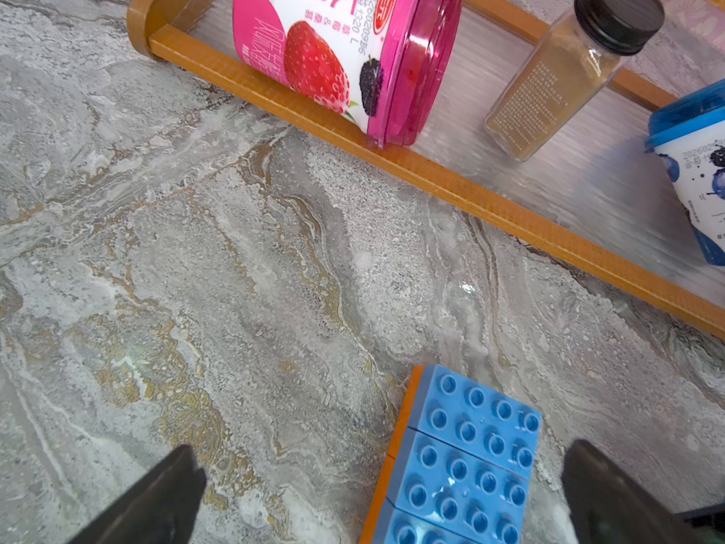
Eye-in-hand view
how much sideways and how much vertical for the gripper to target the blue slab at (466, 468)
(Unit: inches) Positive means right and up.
[1.5, -3.2]
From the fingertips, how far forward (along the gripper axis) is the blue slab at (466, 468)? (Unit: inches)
2.1
